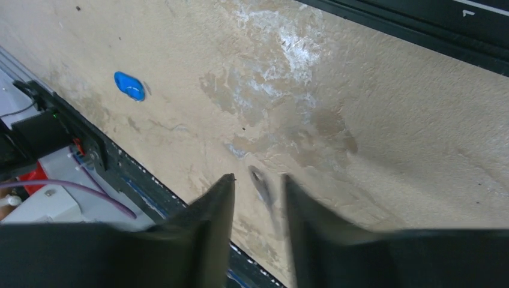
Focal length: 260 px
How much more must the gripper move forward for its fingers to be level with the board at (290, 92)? 0.052m.
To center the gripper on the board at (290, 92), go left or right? Right.
